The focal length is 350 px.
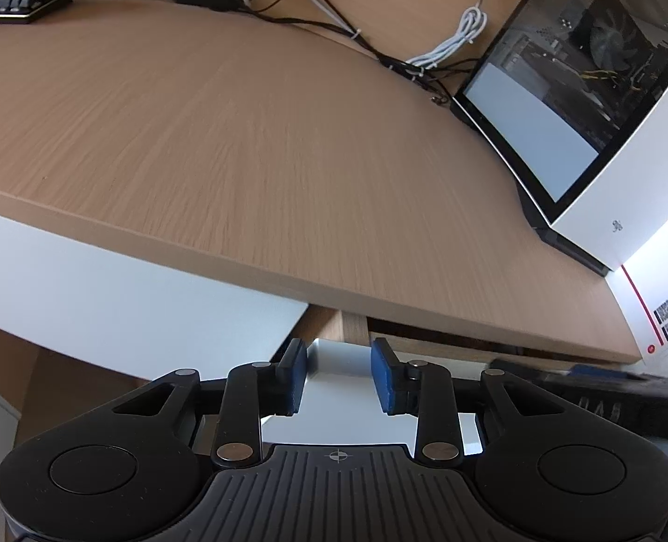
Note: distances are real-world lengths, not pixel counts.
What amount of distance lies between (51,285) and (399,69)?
625 mm

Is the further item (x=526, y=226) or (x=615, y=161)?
(x=526, y=226)

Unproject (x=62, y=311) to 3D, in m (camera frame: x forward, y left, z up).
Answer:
(0.170, 0.171, -0.026)

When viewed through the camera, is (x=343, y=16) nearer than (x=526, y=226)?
No

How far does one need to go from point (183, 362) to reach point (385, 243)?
153 mm

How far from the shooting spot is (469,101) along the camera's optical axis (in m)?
0.512

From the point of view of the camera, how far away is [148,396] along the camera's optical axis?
77 mm

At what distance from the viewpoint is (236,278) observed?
0.148 meters

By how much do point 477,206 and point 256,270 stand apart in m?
0.234

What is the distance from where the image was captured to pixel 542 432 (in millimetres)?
60

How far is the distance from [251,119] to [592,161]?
1.094 ft

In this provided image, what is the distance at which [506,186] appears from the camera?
1.320ft

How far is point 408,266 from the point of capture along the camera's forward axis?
0.193m

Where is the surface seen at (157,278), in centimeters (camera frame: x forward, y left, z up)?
(14.7, 8.2, -0.3)

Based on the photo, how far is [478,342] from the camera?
0.211m

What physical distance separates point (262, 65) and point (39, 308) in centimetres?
29.1

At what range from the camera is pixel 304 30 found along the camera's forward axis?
1.650 ft

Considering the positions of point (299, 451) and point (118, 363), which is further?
point (118, 363)

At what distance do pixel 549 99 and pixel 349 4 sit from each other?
1.208 ft

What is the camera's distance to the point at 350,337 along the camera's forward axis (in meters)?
0.169

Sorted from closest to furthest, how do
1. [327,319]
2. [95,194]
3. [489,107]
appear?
[95,194] → [327,319] → [489,107]

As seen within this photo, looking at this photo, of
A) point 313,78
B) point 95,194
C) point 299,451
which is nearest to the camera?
point 299,451

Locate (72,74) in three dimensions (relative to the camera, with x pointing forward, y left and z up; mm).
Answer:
(167, 189, 142)
